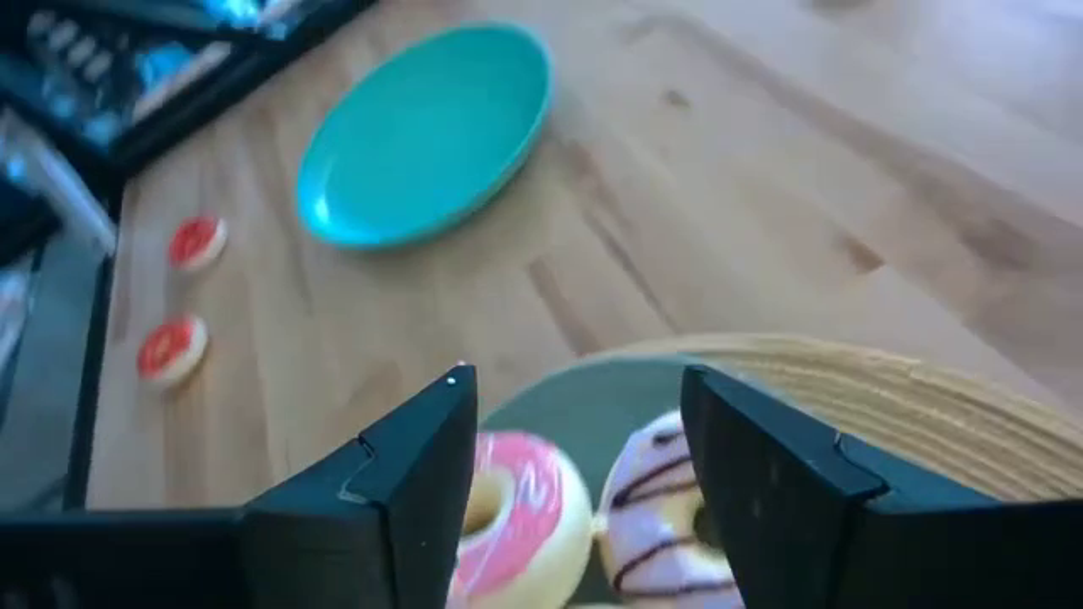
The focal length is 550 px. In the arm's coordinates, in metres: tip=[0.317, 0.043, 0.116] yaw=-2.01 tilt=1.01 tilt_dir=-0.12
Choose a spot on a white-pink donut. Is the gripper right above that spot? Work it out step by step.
White-pink donut: pixel (667, 572)
Where the gripper would land: (700, 503)
Gap right in the picture ≈ -0.012 m
Gap up in the picture ≈ -0.021 m
Picture right, in the arm's axes = (cos(yaw), sin(yaw)) = (cos(-2.01), sin(-2.01)) = (-0.425, -0.905)
Picture up, in the arm's axes = (-sin(yaw), cos(yaw)) = (0.905, -0.425)
Move = gap right × picture right + gap up × picture up = -0.012 × (-0.425, -0.905) + (-0.021) × (0.905, -0.425) = (-0.014, 0.020) m
Target = tip + move = (0.317, 0.043) + (-0.014, 0.020) = (0.303, 0.063) m
Length of the move = √((-0.014)² + 0.020²) = 0.024 m
Lined up (within 0.02 m)? 0.024 ≥ 0.02, so no
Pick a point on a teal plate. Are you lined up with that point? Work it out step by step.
Teal plate: pixel (423, 141)
Where the gripper would land: (700, 503)
Gap right in the picture ≈ -0.157 m
Gap up in the picture ≈ 0.269 m
Picture right, in the arm's axes = (cos(yaw), sin(yaw)) = (cos(-2.01), sin(-2.01)) = (-0.425, -0.905)
Picture up, in the arm's axes = (-sin(yaw), cos(yaw)) = (0.905, -0.425)
Move = gap right × picture right + gap up × picture up = -0.157 × (-0.425, -0.905) + 0.269 × (0.905, -0.425) = (0.310, 0.028) m
Target = tip + move = (0.317, 0.043) + (0.310, 0.028) = (0.627, 0.071) m
Length of the move = √(0.310² + 0.028²) = 0.311 m
Lined up (within 0.02 m)? 0.311 ≥ 0.02, so no
